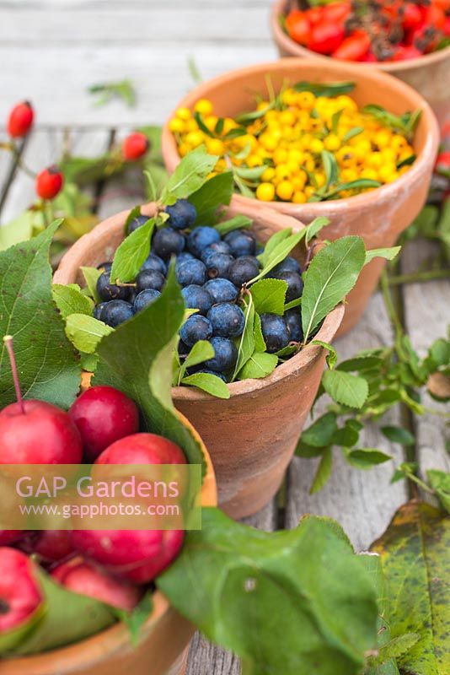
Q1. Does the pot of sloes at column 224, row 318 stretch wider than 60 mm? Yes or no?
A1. Yes

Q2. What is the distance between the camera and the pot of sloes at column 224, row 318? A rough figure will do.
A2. 38 cm, roughly.

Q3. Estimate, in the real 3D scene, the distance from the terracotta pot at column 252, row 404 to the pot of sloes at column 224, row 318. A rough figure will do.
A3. 3 cm or so.

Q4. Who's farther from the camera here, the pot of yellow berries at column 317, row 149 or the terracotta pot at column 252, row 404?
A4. The pot of yellow berries, by depth.

